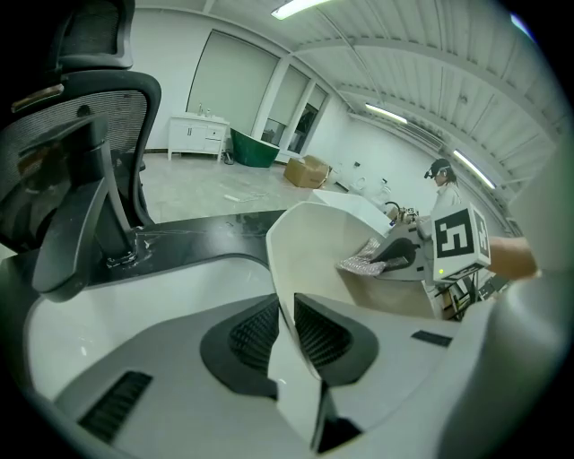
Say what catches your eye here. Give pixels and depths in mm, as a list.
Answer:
- scrubber (363,263): 230 mm

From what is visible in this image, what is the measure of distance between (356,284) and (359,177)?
15.677 ft

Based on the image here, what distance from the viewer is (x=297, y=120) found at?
3041 millimetres

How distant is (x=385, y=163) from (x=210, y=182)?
4.562 metres

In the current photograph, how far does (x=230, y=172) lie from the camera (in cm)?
214.5

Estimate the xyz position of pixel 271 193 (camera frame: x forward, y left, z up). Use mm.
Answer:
(2109, 228, 558)

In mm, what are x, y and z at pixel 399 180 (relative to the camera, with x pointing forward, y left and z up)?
(3138, -3311, 1386)

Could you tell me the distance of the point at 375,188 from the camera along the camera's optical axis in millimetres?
3729

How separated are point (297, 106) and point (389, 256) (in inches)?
164.33

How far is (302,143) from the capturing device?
3.857m

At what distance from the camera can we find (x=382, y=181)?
3.508 m

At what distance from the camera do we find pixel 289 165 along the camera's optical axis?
9.233 feet

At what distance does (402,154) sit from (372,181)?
1.219 meters

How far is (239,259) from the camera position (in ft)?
0.734

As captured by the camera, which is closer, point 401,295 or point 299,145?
point 401,295

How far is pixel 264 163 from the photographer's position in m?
2.888

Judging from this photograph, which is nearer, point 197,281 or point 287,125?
point 197,281

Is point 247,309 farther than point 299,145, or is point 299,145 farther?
point 299,145
